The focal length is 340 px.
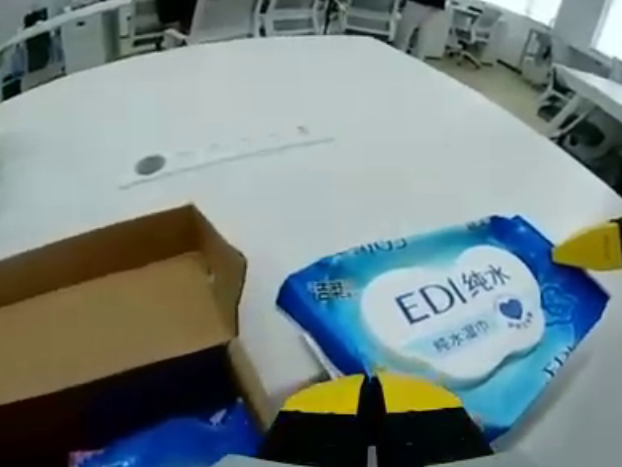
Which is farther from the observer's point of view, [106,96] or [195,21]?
[195,21]

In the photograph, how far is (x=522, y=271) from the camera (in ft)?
0.56

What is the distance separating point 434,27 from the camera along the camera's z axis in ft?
10.17

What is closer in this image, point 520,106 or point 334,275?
point 334,275

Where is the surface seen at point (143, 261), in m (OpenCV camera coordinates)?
(-0.144, 0.024, 0.261)

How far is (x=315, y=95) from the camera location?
55.3 cm

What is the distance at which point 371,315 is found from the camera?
0.15m

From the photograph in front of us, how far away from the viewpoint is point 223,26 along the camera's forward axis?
1675 millimetres

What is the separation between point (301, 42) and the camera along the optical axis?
83.0cm

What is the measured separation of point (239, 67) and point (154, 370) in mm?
658

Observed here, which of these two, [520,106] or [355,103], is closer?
[355,103]

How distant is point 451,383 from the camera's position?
0.13 metres

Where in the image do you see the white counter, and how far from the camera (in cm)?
(330, 149), 42.4 cm

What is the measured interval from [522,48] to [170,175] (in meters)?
5.20

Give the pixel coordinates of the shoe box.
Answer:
[58, 357]

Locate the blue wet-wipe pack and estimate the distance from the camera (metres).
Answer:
(445, 317), 0.148 metres

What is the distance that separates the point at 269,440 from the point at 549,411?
24.3 centimetres

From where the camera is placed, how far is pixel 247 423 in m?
0.15

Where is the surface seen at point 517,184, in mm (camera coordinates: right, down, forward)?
(285, -68, 404)

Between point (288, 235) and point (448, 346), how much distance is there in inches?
7.91
